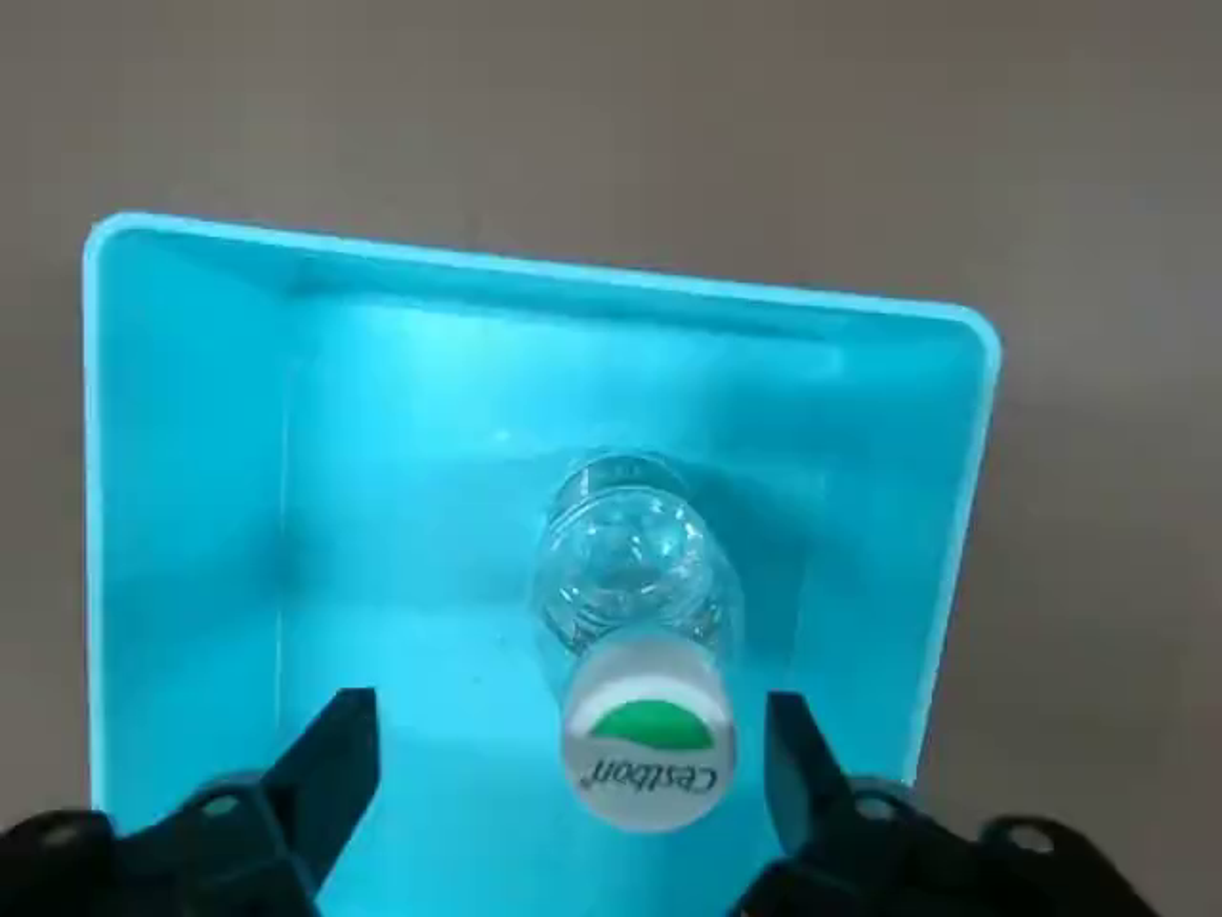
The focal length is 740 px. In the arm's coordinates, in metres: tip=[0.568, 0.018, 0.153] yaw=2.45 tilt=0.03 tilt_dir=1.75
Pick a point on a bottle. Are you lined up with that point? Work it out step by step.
Bottle: pixel (638, 593)
Spot straight below the gripper: (575, 709)
Gap right in the image ≈ 0.015 m
Gap up in the image ≈ 0.018 m
Image right, in the arm's axes = (cos(yaw), sin(yaw)) = (cos(2.45), sin(2.45)) = (-0.770, 0.638)
Image up, in the arm's axes = (-sin(yaw), cos(yaw)) = (-0.638, -0.770)
Move = gap right × image right + gap up × image up = 0.015 × (-0.770, 0.638) + 0.018 × (-0.638, -0.770) = (-0.023, -0.004) m
New position = tip + move = (0.568, 0.018) + (-0.023, -0.004) = (0.545, 0.014) m
Distance to move = √((-0.023)² + (-0.004)²) = 0.023 m
Lined up (within 0.02 m)? 0.023 ≥ 0.02, so no
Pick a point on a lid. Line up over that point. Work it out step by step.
Lid: pixel (646, 749)
Spot straight below the gripper: (575, 709)
Gap right in the image ≈ 0.014 m
Gap up in the image ≈ 0.006 m (measured in the arm's xy plane; from this camera angle, the point appears below the landing spot)
Image right, in the arm's axes = (cos(yaw), sin(yaw)) = (cos(2.45), sin(2.45)) = (-0.770, 0.638)
Image up, in the arm's axes = (-sin(yaw), cos(yaw)) = (-0.638, -0.770)
Move = gap right × image right + gap up × image up = 0.014 × (-0.770, 0.638) + 0.006 × (-0.638, -0.770) = (-0.015, 0.004) m
New position = tip + move = (0.568, 0.018) + (-0.015, 0.004) = (0.553, 0.022) m
Distance to move = √((-0.015)² + 0.004²) = 0.016 m
Lined up to begin with (within 0.02 m)? 0.016 < 0.02, so yes
